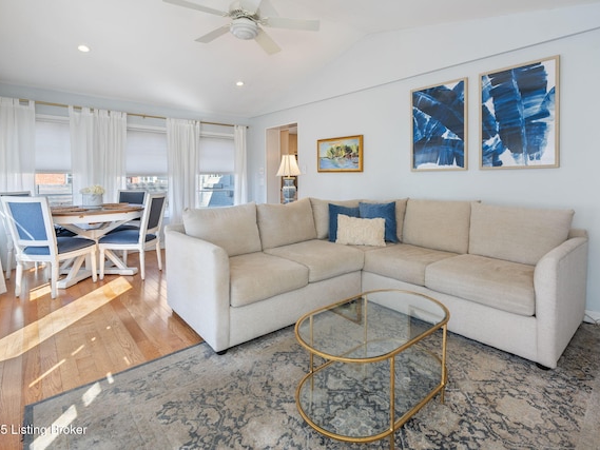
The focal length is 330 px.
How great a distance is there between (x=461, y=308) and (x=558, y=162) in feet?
5.09

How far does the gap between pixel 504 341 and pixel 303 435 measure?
4.78 feet

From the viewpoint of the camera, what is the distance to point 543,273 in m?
1.89

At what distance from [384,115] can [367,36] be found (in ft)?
3.30

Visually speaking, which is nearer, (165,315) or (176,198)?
(165,315)

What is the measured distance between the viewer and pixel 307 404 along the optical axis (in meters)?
1.64

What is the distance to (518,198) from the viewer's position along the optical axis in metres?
2.98

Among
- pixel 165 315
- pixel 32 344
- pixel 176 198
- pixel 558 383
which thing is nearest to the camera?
pixel 558 383

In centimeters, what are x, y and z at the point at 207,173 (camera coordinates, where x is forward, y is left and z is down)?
(601, 168, -94)

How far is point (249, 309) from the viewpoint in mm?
2237

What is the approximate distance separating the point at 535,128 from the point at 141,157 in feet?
16.9

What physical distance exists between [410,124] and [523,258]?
1954 mm

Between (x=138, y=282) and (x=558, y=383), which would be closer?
(x=558, y=383)

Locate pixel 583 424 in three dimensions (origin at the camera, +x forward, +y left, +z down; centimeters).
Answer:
(149, -131, 92)

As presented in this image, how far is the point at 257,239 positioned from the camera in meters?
3.02

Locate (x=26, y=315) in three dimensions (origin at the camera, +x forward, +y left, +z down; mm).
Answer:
(2754, 2249, 748)

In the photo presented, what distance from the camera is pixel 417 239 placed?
126 inches

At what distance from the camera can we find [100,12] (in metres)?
3.07

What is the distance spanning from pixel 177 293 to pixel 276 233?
1.03 meters

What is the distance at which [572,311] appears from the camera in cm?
216

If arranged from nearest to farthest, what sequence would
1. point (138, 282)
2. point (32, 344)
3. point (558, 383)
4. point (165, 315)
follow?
point (558, 383) → point (32, 344) → point (165, 315) → point (138, 282)

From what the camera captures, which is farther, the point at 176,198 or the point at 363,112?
the point at 176,198

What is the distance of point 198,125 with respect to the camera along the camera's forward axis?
18.7ft
